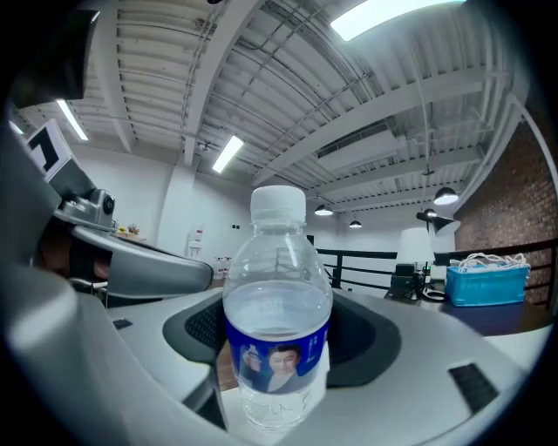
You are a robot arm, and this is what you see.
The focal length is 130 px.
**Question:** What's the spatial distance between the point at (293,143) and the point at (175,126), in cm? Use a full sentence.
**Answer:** As the crow flies, the point at (293,143) to the point at (175,126) is 222.5 cm.

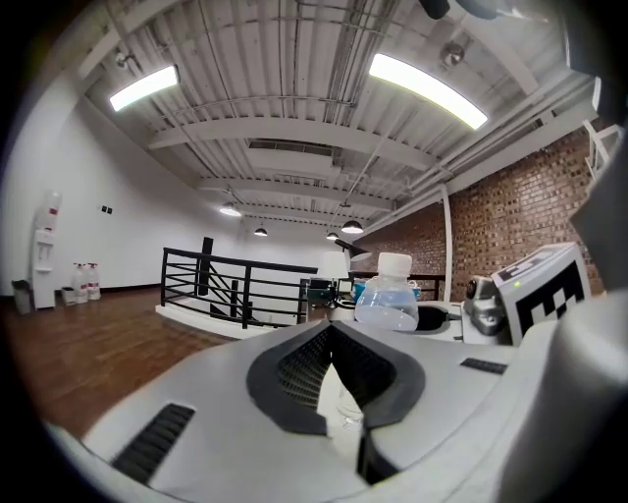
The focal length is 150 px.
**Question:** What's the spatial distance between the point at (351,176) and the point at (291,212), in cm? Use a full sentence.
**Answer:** As the crow flies, the point at (351,176) to the point at (291,212) is 256.4 cm.

